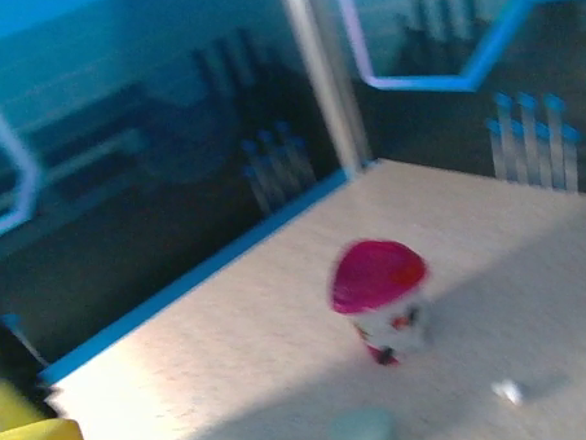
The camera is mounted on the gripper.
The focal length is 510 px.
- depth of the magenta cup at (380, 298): 45.5 centimeters
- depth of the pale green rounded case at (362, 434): 42.5 centimeters
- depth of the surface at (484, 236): 64.4 centimeters
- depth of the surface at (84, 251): 77.3 centimeters
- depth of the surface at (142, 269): 82.9 centimeters
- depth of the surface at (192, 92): 81.5 centimeters
